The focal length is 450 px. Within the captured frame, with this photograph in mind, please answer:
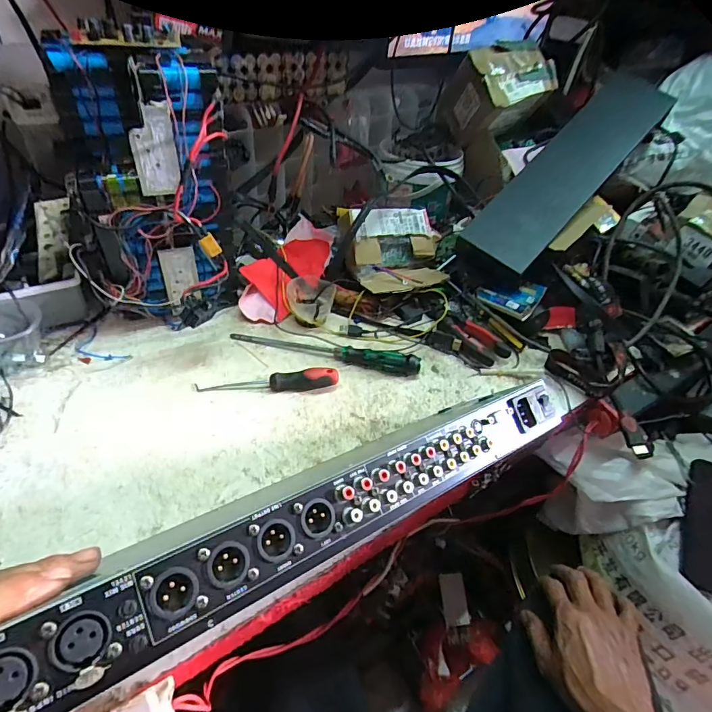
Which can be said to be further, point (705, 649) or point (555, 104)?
point (555, 104)

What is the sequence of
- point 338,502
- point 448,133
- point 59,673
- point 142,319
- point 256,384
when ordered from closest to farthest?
point 59,673
point 338,502
point 256,384
point 142,319
point 448,133

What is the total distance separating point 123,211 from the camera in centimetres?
46.7

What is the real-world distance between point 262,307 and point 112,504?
0.982 ft

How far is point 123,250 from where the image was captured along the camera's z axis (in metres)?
0.49

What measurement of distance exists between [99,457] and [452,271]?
1.701 ft

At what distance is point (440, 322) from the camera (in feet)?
2.03

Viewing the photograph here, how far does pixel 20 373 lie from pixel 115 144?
0.27 meters

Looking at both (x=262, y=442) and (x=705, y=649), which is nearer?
(x=262, y=442)

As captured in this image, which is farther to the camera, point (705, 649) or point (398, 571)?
point (398, 571)

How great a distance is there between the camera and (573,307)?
595 mm

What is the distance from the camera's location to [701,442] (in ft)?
2.23

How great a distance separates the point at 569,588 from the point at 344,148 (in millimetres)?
690

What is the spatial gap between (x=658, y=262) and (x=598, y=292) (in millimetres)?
109

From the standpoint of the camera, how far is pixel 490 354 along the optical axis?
0.59 metres

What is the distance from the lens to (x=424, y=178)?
2.297 feet

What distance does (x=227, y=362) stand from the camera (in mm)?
542

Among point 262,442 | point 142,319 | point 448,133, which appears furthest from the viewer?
point 448,133

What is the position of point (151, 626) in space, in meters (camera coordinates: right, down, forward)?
(-0.093, 0.123, 0.204)

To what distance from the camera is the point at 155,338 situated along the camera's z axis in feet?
1.84

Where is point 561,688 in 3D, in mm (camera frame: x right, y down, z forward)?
(208, 338, 455)

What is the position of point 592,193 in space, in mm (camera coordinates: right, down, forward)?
(333, -229, 631)

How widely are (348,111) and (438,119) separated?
6.71 inches
